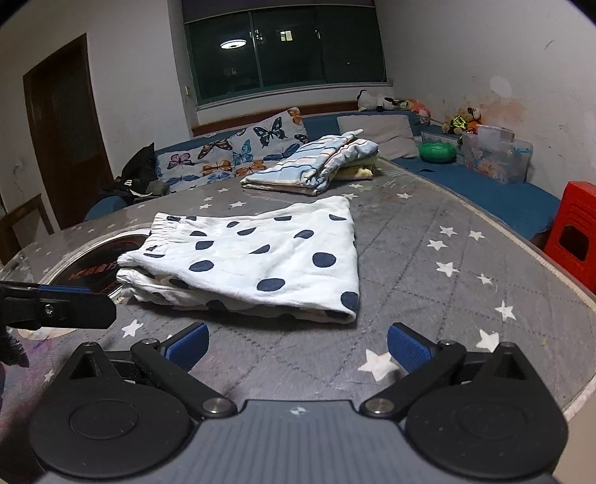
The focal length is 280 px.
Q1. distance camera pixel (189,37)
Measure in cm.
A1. 207.7cm

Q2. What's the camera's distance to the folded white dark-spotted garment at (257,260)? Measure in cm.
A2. 23.7cm

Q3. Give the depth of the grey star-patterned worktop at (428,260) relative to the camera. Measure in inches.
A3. 10.4in

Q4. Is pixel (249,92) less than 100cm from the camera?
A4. Nope

